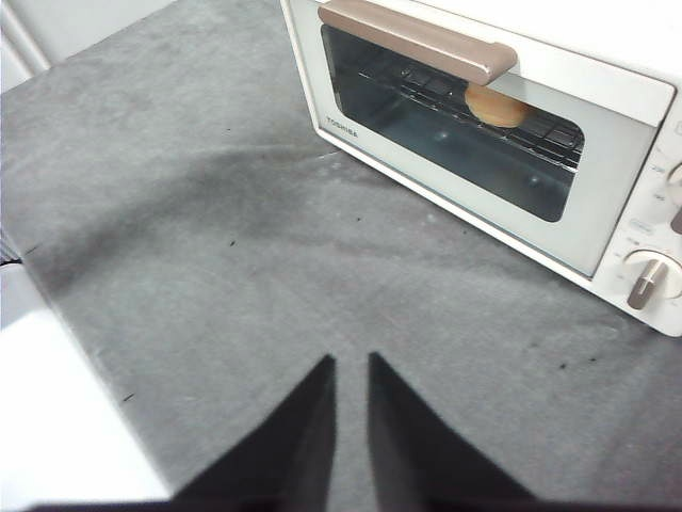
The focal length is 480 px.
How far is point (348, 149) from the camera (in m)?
0.484
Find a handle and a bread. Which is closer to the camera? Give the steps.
Handle: at (476, 61), depth ~ 25.5 cm
Bread: at (493, 107), depth ~ 35.1 cm
Comparison: 25.5 < 35.1
Answer: handle
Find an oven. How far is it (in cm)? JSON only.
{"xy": [507, 138], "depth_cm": 39.3}
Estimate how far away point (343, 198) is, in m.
0.475
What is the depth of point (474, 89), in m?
0.355
